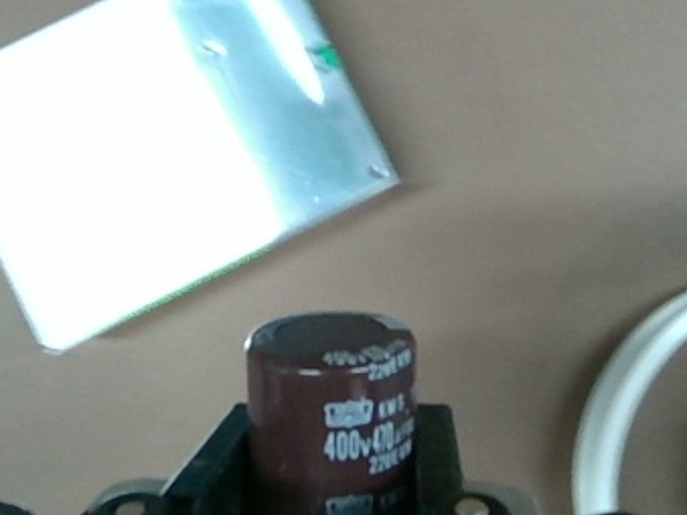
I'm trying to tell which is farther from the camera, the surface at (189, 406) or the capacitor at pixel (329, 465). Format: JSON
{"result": "surface at (189, 406)"}
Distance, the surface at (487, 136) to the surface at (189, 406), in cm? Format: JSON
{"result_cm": 15.4}
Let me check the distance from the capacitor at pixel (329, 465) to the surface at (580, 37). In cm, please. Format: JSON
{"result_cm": 22.7}
